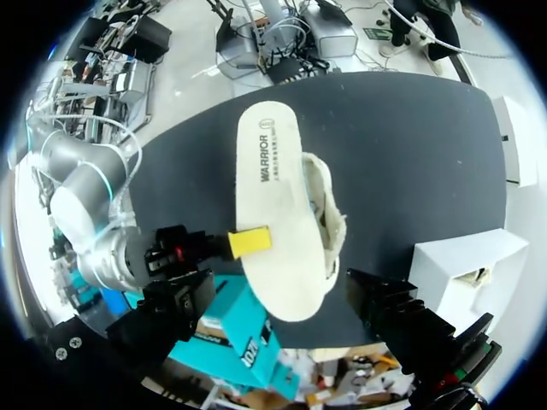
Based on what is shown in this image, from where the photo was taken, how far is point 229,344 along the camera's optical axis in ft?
1.483

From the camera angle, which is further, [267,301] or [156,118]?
[156,118]

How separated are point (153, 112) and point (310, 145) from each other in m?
1.761

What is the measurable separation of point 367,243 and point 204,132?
416 mm

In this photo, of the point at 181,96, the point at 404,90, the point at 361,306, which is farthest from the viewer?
the point at 181,96

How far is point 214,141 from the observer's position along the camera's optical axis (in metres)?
0.353

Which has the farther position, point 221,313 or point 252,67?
point 252,67

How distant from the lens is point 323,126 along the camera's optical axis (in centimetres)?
29.8

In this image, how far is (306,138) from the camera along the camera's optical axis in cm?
31.0

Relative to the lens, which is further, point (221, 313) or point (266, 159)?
point (221, 313)

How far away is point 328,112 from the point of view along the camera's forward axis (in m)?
0.289

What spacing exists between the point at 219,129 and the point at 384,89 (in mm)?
354

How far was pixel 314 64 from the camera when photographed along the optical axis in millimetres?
786

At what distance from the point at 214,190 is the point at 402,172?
389mm

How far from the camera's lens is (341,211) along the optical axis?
323 millimetres

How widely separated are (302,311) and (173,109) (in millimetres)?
1672

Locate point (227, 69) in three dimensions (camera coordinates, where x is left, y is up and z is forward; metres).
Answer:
(0.298, 0.820, 0.782)

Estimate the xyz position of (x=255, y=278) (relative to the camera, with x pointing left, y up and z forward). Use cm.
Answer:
(2.5, -7.0, 17.8)

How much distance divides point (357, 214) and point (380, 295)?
27.5cm

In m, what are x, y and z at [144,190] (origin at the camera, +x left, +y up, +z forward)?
(0.415, 0.061, 0.440)

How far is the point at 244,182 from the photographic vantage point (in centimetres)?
17.7

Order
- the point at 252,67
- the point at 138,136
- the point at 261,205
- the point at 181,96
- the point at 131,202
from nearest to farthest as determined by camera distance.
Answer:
the point at 261,205, the point at 131,202, the point at 252,67, the point at 181,96, the point at 138,136

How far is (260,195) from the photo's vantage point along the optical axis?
0.176m
